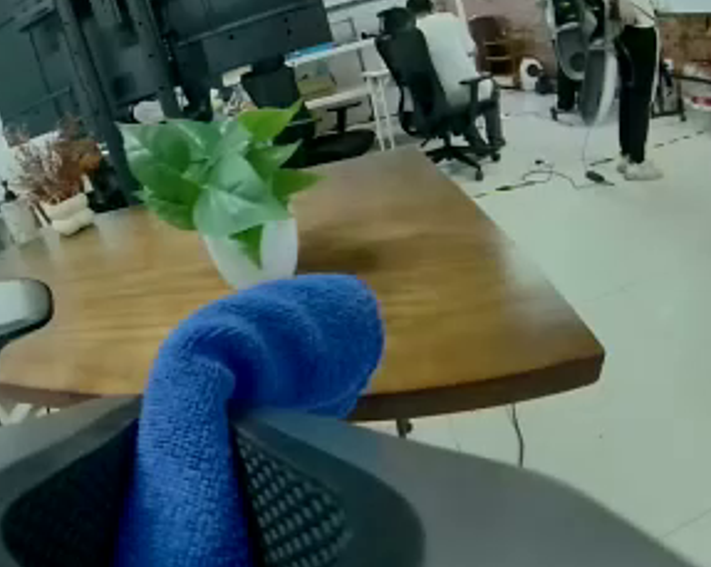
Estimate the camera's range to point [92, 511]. 66 mm
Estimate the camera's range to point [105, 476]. 70 mm
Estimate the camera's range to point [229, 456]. 89 mm
